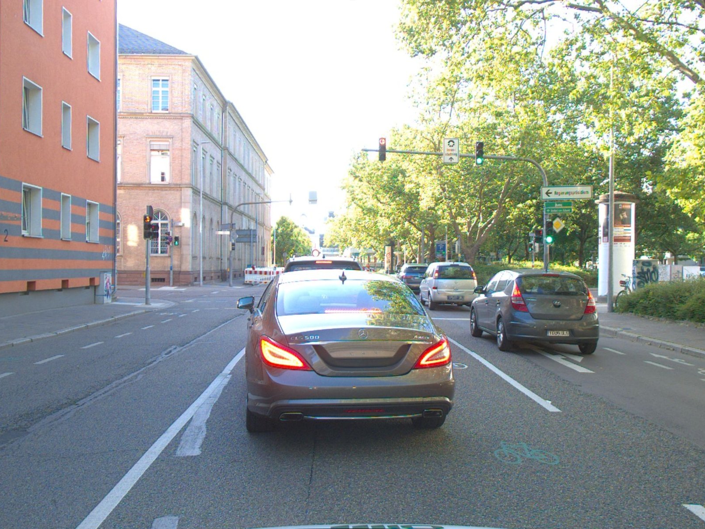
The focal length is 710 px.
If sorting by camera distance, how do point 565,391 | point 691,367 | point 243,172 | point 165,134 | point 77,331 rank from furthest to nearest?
point 243,172 → point 165,134 → point 77,331 → point 691,367 → point 565,391

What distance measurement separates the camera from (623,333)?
17.2 meters

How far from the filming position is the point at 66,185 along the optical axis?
2219 centimetres

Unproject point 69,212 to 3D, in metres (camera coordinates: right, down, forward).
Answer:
(-9.02, -1.59, 22.66)

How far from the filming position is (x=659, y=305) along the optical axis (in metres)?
19.8

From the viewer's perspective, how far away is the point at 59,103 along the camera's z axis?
849 inches

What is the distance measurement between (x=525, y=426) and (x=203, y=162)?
1763 inches

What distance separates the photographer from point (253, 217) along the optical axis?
7572 centimetres

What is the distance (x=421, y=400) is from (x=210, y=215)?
47.3 m

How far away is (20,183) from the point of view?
1899 centimetres

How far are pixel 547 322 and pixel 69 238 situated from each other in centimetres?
1624

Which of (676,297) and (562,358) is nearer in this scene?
(562,358)

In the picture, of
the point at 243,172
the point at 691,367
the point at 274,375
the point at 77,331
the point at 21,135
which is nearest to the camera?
the point at 274,375

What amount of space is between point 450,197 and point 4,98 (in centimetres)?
4045

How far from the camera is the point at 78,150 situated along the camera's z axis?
76.2 feet

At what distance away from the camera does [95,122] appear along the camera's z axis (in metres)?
24.9

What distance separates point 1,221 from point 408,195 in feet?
164

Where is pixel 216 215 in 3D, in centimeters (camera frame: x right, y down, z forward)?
(-1026, -354, 5362)

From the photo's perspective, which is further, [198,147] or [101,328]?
[198,147]

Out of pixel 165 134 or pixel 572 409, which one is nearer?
pixel 572 409

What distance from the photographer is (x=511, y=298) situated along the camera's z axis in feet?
42.3

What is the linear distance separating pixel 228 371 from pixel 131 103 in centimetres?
3745

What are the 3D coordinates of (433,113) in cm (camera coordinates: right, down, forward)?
(534, -949, 4672)
